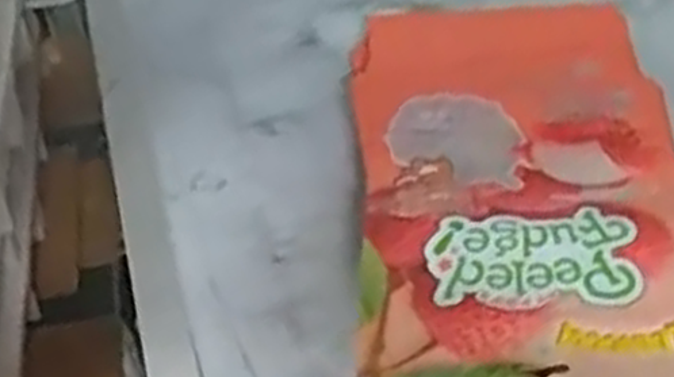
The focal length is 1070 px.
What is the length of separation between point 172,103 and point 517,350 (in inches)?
11.00

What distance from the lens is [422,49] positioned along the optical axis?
64.2cm

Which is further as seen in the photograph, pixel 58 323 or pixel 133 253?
pixel 58 323

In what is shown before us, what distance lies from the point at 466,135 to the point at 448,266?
10.4 centimetres

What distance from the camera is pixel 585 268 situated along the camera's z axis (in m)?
0.491

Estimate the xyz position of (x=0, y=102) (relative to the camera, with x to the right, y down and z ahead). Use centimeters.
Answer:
(-22.1, -5.7, 69.8)

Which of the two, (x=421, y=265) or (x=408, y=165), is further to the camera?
(x=408, y=165)

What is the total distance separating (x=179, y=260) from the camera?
55.7 centimetres

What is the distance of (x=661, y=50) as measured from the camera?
25.64 inches

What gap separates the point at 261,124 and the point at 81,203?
0.260m

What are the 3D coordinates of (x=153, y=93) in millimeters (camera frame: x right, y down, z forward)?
(-112, -58, 650)

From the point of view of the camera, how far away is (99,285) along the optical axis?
801 millimetres

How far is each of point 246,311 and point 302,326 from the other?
29 millimetres

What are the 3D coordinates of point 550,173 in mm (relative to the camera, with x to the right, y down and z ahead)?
(110, -8, 555)

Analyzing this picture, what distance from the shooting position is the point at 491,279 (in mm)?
495

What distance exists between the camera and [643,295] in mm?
479

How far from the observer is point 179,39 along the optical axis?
68.5cm

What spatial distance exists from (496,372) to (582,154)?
0.156m

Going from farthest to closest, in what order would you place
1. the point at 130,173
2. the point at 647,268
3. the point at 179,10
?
the point at 179,10 > the point at 130,173 > the point at 647,268

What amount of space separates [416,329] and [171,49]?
28.8 centimetres

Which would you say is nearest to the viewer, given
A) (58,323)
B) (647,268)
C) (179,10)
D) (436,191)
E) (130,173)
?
(647,268)

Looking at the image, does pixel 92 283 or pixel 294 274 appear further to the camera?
pixel 92 283

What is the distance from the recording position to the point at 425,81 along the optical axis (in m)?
0.617
